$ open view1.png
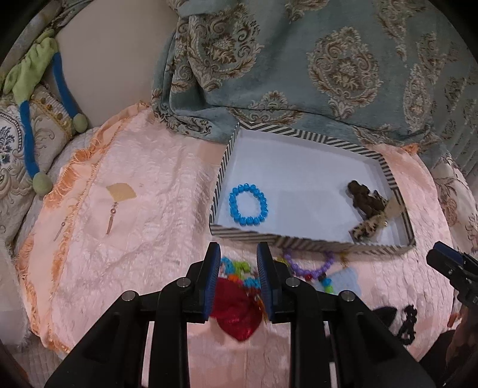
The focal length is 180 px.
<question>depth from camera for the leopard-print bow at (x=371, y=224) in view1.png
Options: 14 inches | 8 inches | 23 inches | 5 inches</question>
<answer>8 inches</answer>
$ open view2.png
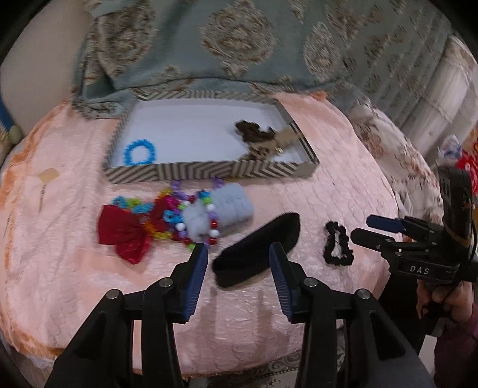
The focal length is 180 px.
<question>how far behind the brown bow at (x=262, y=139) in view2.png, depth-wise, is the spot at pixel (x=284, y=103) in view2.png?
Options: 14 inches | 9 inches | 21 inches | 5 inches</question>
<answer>5 inches</answer>
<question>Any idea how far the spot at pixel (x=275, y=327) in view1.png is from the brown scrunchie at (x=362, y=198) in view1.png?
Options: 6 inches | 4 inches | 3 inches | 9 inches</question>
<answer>9 inches</answer>
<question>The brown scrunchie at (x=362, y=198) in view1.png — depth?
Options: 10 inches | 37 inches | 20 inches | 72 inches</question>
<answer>10 inches</answer>
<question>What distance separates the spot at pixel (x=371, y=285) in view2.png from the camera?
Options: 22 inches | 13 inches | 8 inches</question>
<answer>8 inches</answer>
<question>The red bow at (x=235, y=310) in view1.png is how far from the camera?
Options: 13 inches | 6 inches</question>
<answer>6 inches</answer>
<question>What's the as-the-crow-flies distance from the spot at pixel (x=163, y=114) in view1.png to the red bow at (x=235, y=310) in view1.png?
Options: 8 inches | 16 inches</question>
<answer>16 inches</answer>
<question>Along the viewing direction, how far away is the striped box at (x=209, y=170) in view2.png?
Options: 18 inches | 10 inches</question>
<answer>10 inches</answer>
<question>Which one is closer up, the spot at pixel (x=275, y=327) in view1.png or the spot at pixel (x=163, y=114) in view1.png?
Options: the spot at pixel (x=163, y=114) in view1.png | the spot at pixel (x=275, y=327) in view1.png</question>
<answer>the spot at pixel (x=275, y=327) in view1.png</answer>
